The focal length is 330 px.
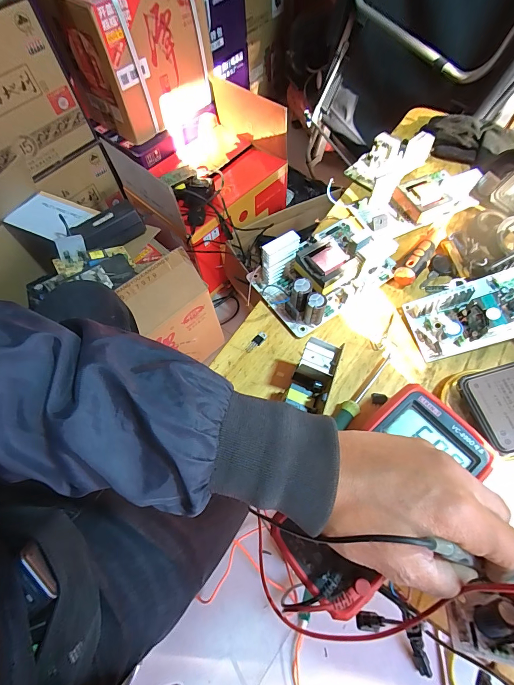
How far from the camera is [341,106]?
980 millimetres

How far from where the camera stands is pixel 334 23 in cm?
103.7

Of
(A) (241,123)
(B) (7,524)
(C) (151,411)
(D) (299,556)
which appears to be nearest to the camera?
(C) (151,411)

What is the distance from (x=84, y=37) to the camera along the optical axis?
732 millimetres

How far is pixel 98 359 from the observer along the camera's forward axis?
0.189 meters

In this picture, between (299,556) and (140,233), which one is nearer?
(299,556)

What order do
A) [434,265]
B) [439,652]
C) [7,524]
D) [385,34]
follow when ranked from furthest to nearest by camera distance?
[385,34], [439,652], [434,265], [7,524]

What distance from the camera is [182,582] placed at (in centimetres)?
47.7

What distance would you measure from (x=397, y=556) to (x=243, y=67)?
1.537 meters

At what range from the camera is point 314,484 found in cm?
18.7

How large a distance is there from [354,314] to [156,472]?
0.933 feet

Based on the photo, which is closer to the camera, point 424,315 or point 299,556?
point 299,556

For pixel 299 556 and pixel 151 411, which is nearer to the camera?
pixel 151 411

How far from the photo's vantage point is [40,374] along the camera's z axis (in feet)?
0.623

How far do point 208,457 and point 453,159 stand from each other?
22.17 inches

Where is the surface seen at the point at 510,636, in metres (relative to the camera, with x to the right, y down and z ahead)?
(0.177, 0.205, 0.230)

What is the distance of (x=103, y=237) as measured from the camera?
75.5 centimetres

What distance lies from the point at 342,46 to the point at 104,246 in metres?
0.871

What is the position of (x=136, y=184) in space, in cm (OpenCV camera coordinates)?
(-30.7, -40.3, 84.0)

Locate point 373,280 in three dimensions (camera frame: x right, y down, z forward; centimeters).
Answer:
(14.2, -7.6, 40.5)

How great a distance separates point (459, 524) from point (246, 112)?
1.048 metres

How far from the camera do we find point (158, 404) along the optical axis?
182 millimetres

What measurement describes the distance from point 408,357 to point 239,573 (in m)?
0.650
